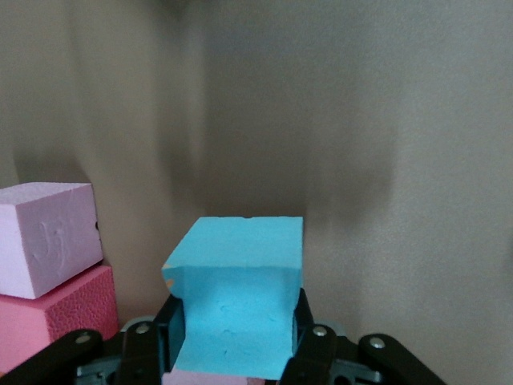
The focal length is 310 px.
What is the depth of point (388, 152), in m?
0.171
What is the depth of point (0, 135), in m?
0.246
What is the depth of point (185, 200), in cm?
21.3
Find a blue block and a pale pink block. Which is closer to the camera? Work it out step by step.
Blue block: at (234, 269), depth ≈ 12.9 cm
Pale pink block: at (49, 232), depth ≈ 20.0 cm
Comparison: 12.9 < 20.0
Answer: blue block
